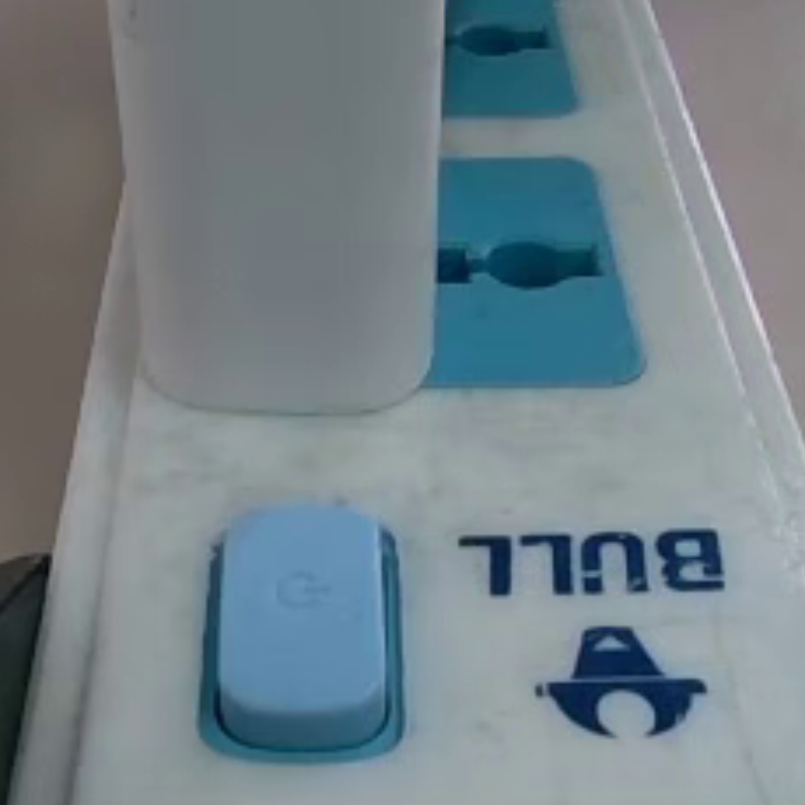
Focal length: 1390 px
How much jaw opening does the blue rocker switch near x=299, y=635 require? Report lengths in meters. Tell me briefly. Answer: 0.012 m, roughly.
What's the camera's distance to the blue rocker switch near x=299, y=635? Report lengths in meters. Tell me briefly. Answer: It's about 0.090 m away.
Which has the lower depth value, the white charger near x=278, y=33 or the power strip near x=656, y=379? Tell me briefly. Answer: The white charger is in front.
